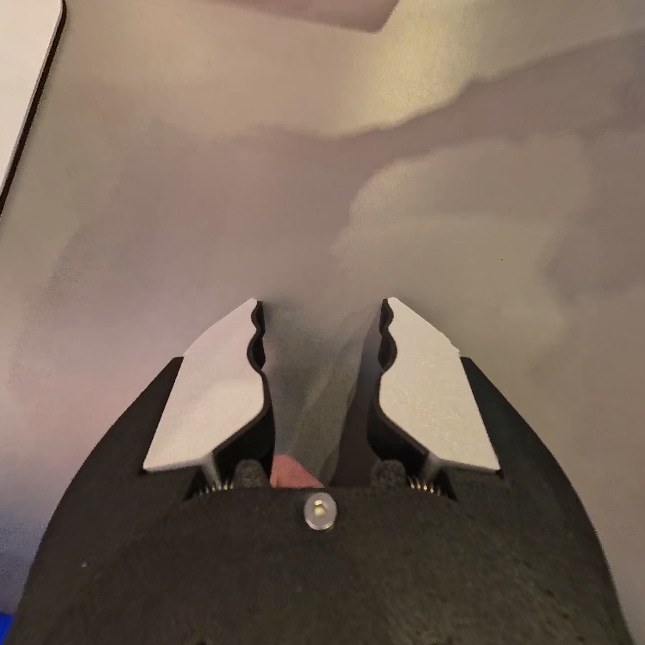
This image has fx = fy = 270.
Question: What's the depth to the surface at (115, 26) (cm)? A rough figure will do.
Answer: 16 cm

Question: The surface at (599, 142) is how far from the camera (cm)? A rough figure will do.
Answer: 15 cm

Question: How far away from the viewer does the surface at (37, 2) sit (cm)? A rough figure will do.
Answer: 16 cm

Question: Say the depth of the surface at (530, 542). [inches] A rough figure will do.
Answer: 2 in

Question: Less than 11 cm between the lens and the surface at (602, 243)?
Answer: no

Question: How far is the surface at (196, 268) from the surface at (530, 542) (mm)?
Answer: 161 mm

